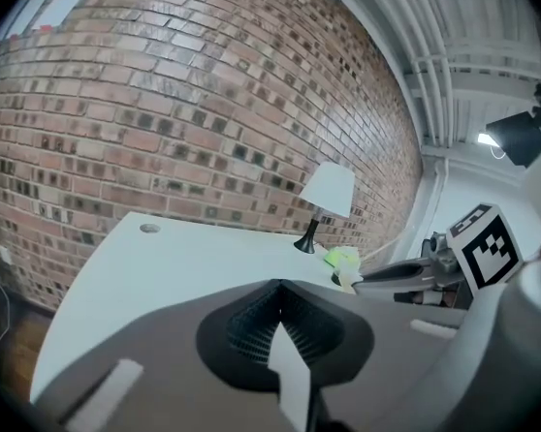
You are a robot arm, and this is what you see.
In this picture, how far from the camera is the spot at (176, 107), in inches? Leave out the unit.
13.2
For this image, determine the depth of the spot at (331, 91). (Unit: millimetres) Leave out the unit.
544
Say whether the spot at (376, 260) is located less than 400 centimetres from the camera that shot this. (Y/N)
Y.
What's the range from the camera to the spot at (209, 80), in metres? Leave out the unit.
0.341
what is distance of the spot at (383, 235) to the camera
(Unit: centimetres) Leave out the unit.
158.5
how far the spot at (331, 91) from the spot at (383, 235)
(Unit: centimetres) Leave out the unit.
178.8
